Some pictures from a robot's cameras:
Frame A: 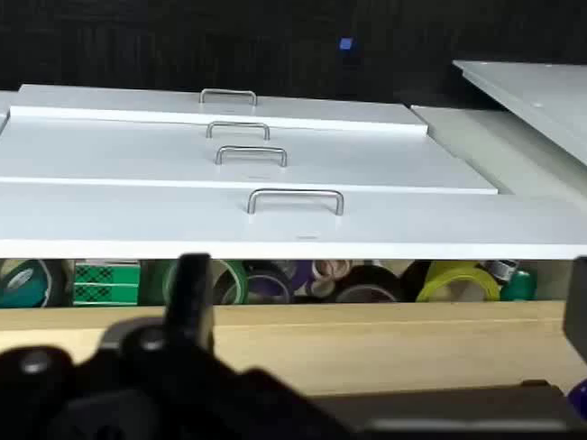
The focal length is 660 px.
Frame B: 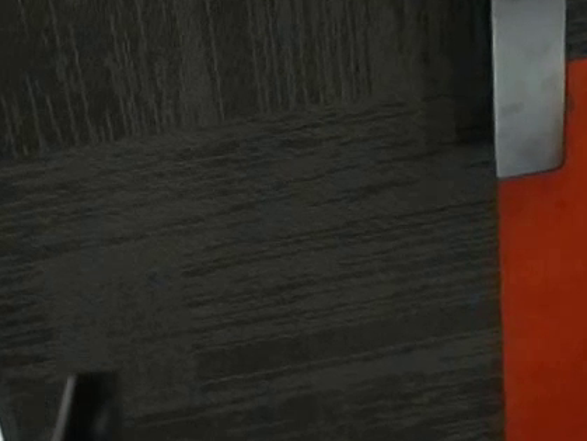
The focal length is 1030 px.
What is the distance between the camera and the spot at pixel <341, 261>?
120.4 cm
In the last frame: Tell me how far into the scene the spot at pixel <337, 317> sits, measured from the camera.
122.1 cm
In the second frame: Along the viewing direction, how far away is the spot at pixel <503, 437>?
130.9 cm
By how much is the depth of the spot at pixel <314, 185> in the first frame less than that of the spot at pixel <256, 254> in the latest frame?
22.7 cm
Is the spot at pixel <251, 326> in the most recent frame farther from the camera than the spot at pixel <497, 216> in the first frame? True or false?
True
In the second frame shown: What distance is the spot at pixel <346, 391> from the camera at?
125.0 cm
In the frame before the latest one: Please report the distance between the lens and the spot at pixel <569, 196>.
104.0 cm
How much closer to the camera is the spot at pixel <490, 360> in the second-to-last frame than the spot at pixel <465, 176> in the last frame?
47.3 cm
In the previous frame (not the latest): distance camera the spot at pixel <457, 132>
129.3 cm
